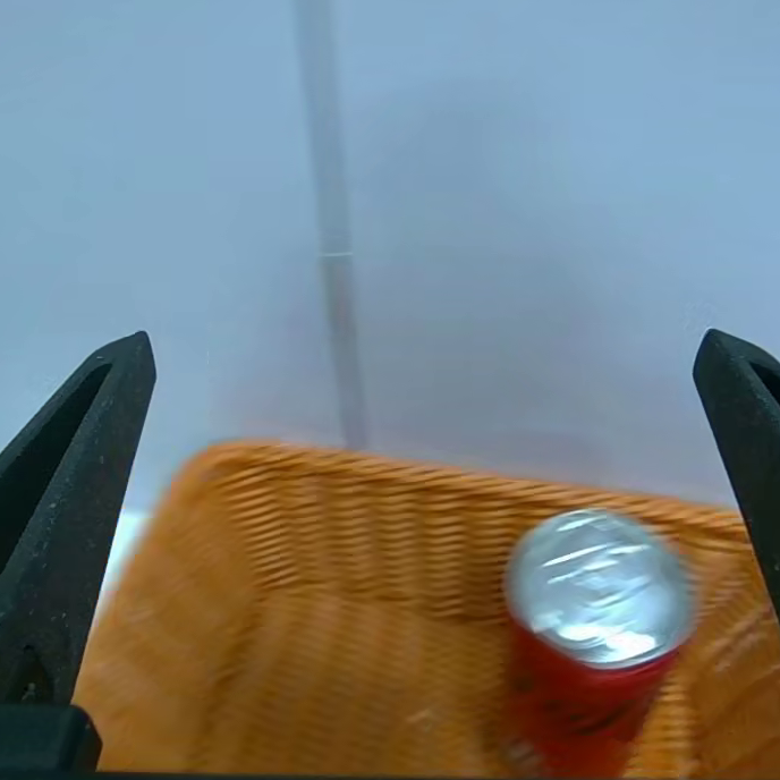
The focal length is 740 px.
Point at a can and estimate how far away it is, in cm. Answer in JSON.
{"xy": [596, 584], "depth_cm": 24.1}
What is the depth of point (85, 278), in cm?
35.4
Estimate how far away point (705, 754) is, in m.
0.33
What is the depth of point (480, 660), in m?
0.37
